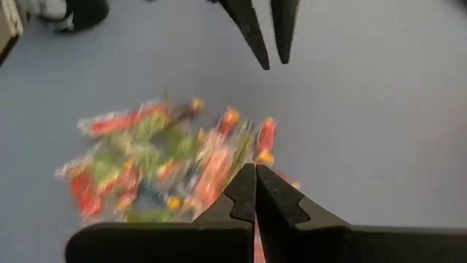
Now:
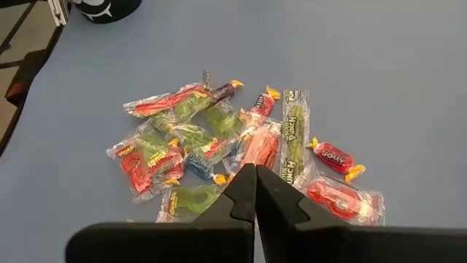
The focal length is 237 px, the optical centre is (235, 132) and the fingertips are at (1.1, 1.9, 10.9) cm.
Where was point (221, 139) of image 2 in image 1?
[177, 160]
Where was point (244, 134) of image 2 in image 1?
[202, 156]
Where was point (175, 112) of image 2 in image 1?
[132, 133]
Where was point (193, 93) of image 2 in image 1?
[153, 112]
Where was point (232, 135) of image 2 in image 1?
[189, 157]
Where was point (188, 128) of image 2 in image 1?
[144, 150]
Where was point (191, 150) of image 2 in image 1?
[146, 173]
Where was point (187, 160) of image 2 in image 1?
[141, 183]
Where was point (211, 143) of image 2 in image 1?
[167, 165]
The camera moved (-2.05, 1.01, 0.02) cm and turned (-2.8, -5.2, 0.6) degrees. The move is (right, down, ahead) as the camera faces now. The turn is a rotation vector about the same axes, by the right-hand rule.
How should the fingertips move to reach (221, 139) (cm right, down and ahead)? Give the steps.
Match in image 1: (177, 160)
Lens distortion: small
With the camera's turn undone = (177, 160) rotated by (2.8, 5.2, -0.6) degrees = (200, 148)
Parallax in x = 200 - 221 = -21 px
Pixels from centre = 200 - 235 = -35 px
Depth = (focal length * move right - pixels from centre * move ahead) / parallax = (237 * (-2.05) - (-35) * 0.02) / (-21) = (-485.85 - (-0.7)) / (-21) = -485.15 / (-21) = 23.1 cm
Right of the camera = (x - centre x) * depth / focal length = (221 - 235) * 23.1 / 237 = -1.4 cm
Down from the camera = (y - centre y) * depth / focal length = (139 - 132) * 23.1 / 237 = 0.7 cm
From the fingertips = (right, down, depth) - fingertips = (-1.4, 0.7, 23.1) - (1.1, 1.9, 10.9) = (-2.5, -1.2, 12.2) cm
Between the fingers? no
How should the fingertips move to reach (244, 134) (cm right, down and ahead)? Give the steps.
Match in image 1: (202, 156)
Lens distortion: small
With the camera's turn undone = (202, 156) rotated by (2.8, 5.2, -0.6) degrees = (224, 144)
Parallax in x = 224 - 244 = -20 px
Pixels from centre = 224 - 235 = -11 px
Depth = (focal length * move right - pixels from centre * move ahead) / parallax = (237 * (-2.05) - (-11) * 0.02) / (-20) = (-485.85 - (-0.22)) / (-20) = -485.63 / (-20) = 24.3 cm
Right of the camera = (x - centre x) * depth / focal length = (244 - 235) * 24.3 / 237 = 0.9 cm
Down from the camera = (y - centre y) * depth / focal length = (134 - 132) * 24.3 / 237 = 0.2 cm
From the fingertips = (right, down, depth) - fingertips = (0.9, 0.2, 24.3) - (1.1, 1.9, 10.9) = (-0.2, -1.7, 13.4) cm
Between the fingers? no
